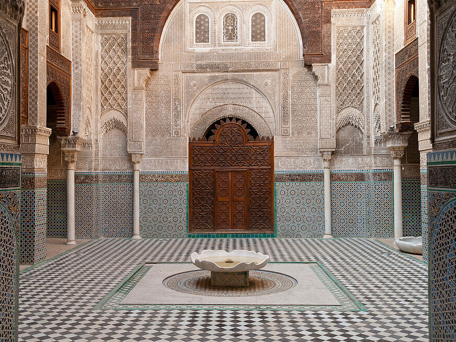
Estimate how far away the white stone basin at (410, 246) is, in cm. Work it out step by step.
Edge pixels: (396, 244), (421, 244)
Real span ≈ 37.9 cm
Span in the image = 421 − 396 = 25 px
Focal length ≈ 460 px
Depth = focal length × real span / span in the image = 460 × 37.9 / 25 = 697.4 cm
